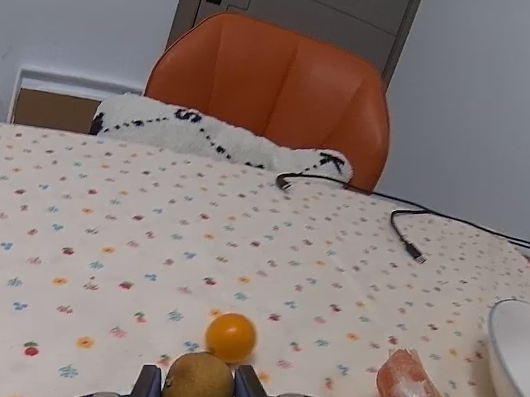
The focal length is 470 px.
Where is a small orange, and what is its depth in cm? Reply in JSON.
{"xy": [231, 337], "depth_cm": 22.3}
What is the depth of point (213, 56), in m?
0.850
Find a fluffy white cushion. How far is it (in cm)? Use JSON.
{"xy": [218, 131], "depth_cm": 80.9}
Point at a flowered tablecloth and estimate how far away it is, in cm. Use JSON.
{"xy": [17, 287], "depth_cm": 23.3}
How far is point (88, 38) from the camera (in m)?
1.450
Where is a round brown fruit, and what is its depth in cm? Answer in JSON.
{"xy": [196, 391], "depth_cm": 14.3}
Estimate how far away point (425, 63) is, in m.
1.464
